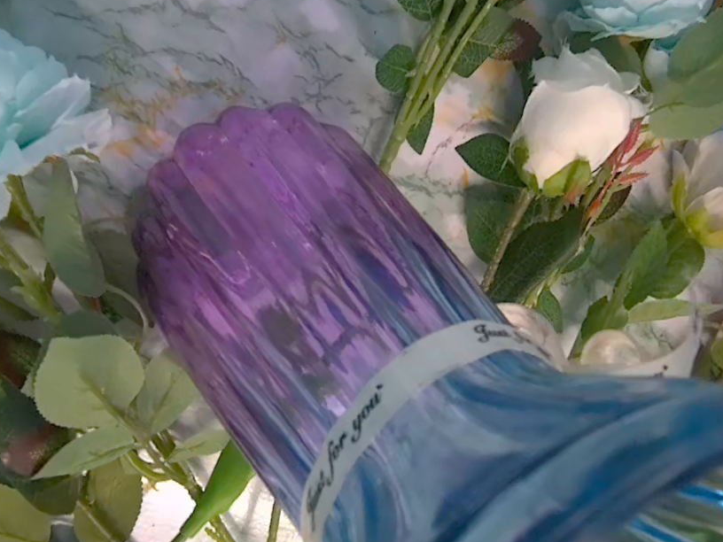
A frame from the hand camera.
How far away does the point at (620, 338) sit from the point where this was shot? Approximately 40.4 cm
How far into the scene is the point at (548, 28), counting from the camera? Approximately 31.1 cm
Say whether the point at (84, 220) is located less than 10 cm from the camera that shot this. No
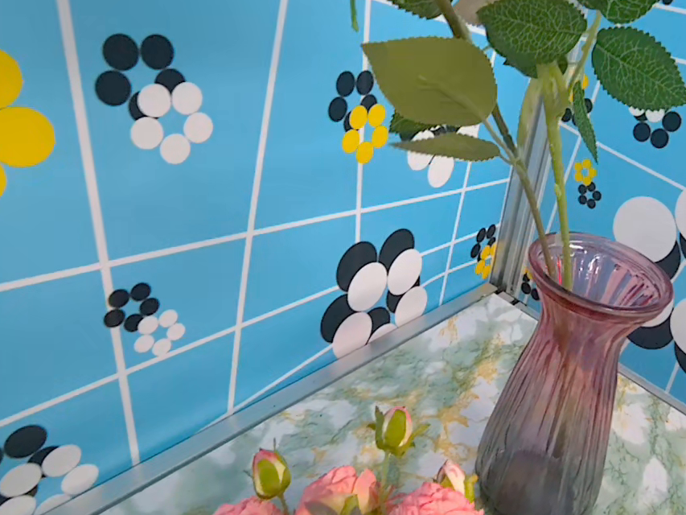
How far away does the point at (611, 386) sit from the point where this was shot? Approximately 36.2 cm
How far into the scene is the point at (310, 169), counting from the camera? Approximately 50.9 cm
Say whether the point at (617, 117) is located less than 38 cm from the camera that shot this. No
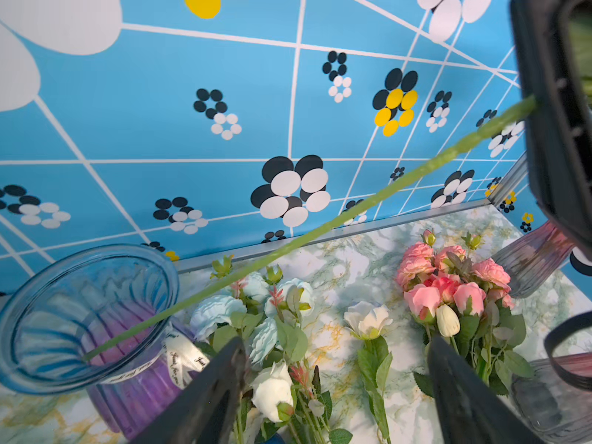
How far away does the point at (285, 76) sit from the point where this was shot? Approximately 32.4 cm
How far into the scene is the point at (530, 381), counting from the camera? Approximately 36.5 cm
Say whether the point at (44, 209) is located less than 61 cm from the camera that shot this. Yes
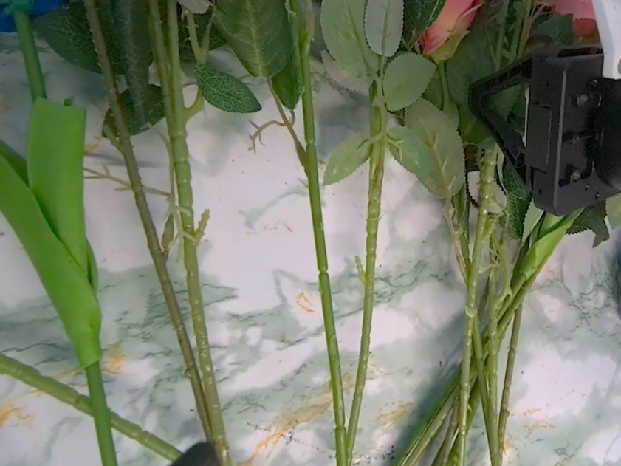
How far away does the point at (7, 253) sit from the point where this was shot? Approximately 24.3 cm
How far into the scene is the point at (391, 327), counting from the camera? Approximately 29.8 cm
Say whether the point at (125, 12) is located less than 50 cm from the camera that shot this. Yes
